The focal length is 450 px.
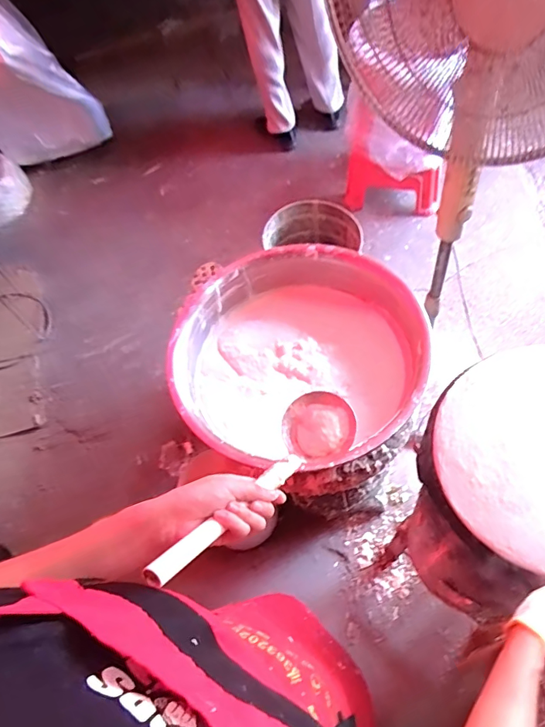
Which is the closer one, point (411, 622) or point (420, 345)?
point (420, 345)

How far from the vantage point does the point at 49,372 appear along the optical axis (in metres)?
1.999

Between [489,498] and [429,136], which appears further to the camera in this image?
[429,136]

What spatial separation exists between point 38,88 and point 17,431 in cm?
145.9

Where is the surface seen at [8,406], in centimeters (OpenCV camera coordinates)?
(-98.2, 20.0, 192.6)

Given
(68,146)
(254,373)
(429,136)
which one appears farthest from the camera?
(68,146)

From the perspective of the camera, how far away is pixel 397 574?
129.6 centimetres

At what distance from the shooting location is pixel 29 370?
1.995 m

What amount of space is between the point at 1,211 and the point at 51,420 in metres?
1.156

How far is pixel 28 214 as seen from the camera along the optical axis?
8.448 ft

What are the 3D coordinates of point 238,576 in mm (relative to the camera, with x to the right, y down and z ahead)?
(-111, 690, 1387)

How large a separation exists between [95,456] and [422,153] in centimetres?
182.9

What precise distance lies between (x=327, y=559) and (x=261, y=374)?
730 millimetres

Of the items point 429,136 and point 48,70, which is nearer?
point 429,136

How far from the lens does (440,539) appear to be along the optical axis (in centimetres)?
73.3

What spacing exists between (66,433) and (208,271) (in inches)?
35.66

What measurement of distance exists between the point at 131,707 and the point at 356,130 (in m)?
2.329

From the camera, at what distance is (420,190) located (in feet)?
7.525

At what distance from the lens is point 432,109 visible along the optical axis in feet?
6.429

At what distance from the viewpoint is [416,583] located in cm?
127.1

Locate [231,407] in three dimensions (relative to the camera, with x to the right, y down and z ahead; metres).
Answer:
(-0.082, 0.106, 1.011)

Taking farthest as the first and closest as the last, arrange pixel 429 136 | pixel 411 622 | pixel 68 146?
pixel 68 146 > pixel 429 136 > pixel 411 622

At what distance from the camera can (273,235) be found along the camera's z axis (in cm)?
167.1
